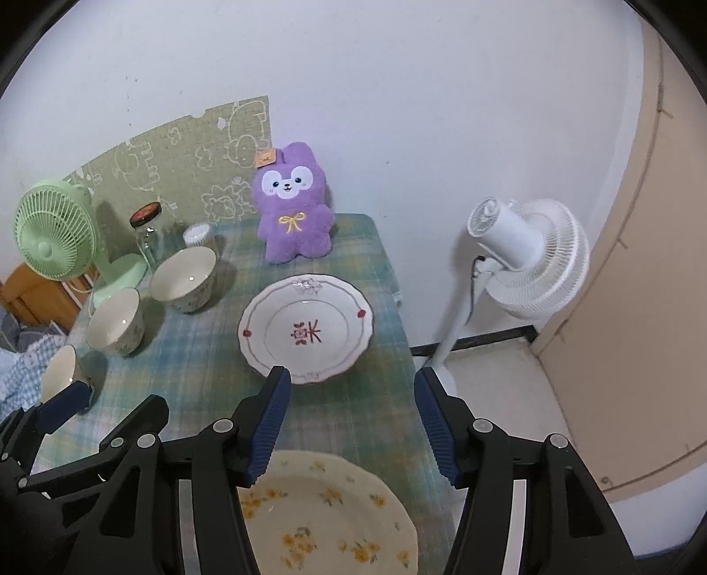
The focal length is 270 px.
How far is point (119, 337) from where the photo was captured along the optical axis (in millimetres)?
278

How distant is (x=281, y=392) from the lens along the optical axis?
9.7cm

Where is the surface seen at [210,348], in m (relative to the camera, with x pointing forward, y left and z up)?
(0.351, 0.204, -0.065)

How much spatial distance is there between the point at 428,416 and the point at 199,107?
574mm

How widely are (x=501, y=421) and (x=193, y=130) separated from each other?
1341 millimetres

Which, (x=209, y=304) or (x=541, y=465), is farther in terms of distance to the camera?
(x=209, y=304)

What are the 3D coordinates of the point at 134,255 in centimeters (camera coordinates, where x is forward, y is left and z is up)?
(48.7, 51.2, 11.1)

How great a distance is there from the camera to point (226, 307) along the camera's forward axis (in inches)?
15.83

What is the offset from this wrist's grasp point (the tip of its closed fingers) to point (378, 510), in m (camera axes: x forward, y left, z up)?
(0.055, -0.022, -0.141)

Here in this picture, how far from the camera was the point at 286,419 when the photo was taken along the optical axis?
286 millimetres

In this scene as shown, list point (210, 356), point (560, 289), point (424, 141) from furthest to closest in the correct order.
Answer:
point (424, 141) → point (560, 289) → point (210, 356)

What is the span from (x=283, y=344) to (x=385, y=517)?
24.4cm

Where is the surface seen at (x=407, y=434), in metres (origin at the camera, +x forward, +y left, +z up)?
(0.272, -0.062, -0.145)

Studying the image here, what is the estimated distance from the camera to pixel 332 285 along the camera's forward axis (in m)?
0.39

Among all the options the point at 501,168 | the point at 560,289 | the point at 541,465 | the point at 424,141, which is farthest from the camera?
the point at 501,168

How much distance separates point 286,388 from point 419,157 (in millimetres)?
549

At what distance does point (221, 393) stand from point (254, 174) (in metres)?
0.42

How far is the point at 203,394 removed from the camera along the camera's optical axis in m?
0.30

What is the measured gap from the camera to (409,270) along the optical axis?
743 millimetres

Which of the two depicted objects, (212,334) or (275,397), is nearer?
(275,397)

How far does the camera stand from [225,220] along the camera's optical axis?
1.797ft

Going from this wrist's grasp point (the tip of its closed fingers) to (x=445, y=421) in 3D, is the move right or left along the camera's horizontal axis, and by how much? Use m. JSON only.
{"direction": "right", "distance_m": 0.029}

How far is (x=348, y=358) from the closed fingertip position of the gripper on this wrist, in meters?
0.18

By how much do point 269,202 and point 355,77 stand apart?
28.3 centimetres

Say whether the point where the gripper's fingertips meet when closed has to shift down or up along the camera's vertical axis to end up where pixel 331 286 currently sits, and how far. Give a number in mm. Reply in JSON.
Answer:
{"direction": "up", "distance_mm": 60}

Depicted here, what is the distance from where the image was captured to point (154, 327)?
37.5 cm

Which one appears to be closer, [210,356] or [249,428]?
[249,428]
